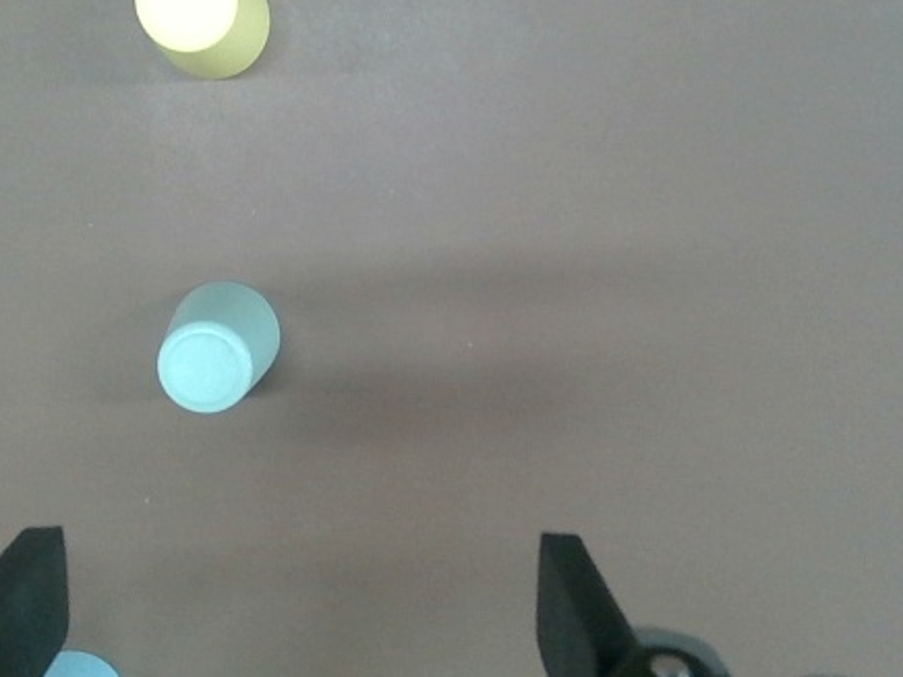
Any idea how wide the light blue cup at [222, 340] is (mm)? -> 66 mm.
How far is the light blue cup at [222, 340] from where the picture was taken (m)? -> 0.471 m.
